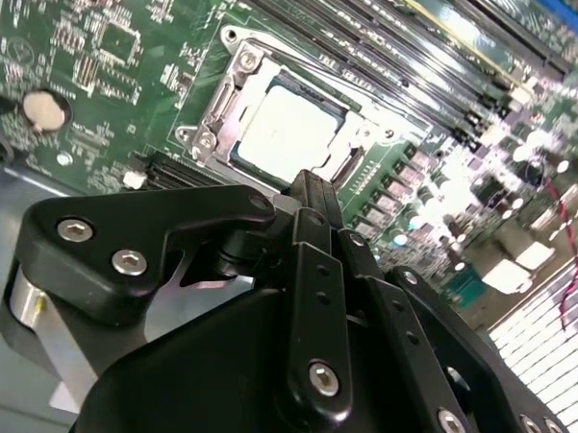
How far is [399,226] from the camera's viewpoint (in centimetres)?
23.7

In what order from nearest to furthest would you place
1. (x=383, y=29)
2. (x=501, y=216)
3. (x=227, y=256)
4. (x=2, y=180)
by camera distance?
1. (x=227, y=256)
2. (x=383, y=29)
3. (x=2, y=180)
4. (x=501, y=216)

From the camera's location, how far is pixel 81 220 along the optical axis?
0.250 feet

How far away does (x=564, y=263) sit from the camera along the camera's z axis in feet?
0.69

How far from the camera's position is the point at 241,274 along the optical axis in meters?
0.12

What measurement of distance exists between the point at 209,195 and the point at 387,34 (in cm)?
12.8

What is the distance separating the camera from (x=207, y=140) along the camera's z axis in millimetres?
202

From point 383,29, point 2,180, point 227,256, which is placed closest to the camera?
point 227,256

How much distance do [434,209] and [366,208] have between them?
3.9cm

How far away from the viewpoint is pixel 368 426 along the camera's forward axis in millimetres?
68

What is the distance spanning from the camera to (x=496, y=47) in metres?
0.18

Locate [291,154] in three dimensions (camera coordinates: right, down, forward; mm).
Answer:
(2, -33, 203)

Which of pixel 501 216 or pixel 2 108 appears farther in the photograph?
pixel 501 216

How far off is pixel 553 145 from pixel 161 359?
234 mm

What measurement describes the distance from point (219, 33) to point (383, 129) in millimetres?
96

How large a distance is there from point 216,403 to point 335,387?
0.02m

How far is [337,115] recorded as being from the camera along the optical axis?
196 mm

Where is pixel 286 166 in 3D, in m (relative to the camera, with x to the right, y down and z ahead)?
(-0.002, -0.027, 0.207)

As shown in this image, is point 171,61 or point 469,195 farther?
point 469,195

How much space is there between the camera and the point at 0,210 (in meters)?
0.19

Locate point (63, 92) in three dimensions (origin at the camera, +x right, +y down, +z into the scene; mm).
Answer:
(-116, -64, 193)

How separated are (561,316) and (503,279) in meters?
0.03
